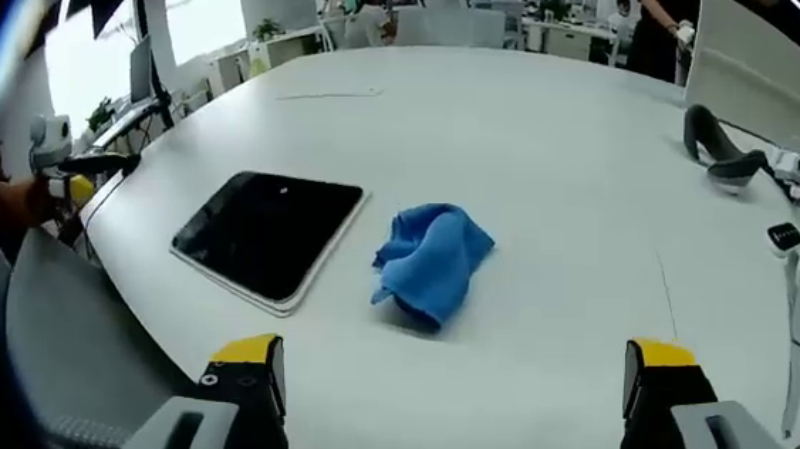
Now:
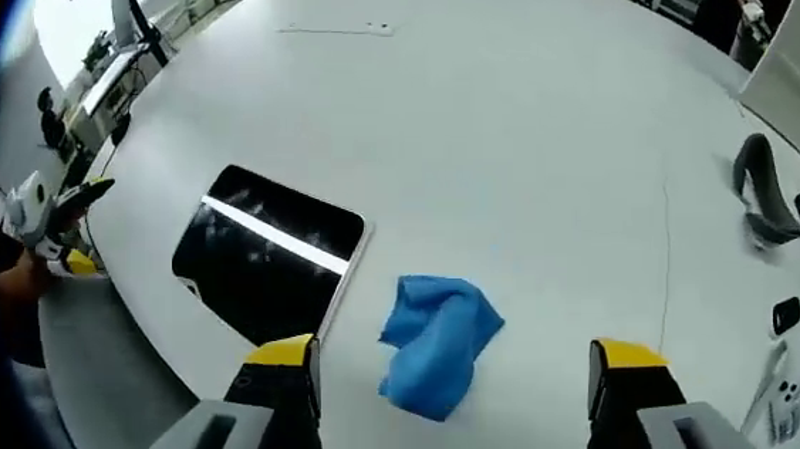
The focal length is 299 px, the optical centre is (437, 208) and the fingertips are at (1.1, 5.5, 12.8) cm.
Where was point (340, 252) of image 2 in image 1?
[338, 212]
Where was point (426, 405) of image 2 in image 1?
[419, 300]
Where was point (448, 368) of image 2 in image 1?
[440, 266]
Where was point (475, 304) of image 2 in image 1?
[461, 219]
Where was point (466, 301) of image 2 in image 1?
[453, 216]
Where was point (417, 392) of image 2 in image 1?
[408, 284]
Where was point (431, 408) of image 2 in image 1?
[424, 304]
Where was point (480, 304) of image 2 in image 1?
[467, 222]
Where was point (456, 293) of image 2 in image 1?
[443, 210]
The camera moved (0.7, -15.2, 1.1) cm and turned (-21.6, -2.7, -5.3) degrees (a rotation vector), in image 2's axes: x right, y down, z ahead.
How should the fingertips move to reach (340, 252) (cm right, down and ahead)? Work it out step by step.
In image 1: (338, 212)
Lens distortion: small
Corrected for the turn = (338, 212) rotated by (21.6, 2.7, 5.3) degrees = (352, 86)
Parallax in y = 86 − 252 = -166 px
Pixels from centre = 86 − 208 = -122 px
Depth = (focal length × move down − pixels from centre × move ahead) ÷ parallax = (299 × (-15.2) − (-122) × 1.1) ÷ (-166) = (-4544.8 − (-134.2)) ÷ (-166) = -4410.6 ÷ (-166) = 26.6 cm
Right of the camera ≈ -9.1 cm
Down from the camera ≈ 4.0 cm
Offset = (right, down, depth) − fingertips = (-9.1, 4.0, 26.6) − (1.1, 5.5, 12.8) = (-10.2, -1.5, 13.8) cm
Between the fingers? no
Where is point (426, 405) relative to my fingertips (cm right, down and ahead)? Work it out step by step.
In image 1: (419, 300)
Lens distortion: too large to triangulate
Depth ≈ 17.5 cm
Right of the camera ≈ -0.8 cm
Down from the camera ≈ 13.7 cm
Offset = (right, down, depth) − fingertips = (-0.8, 13.7, 17.5) − (1.1, 5.5, 12.8) = (-1.9, 8.2, 4.7) cm
Between the fingers? no
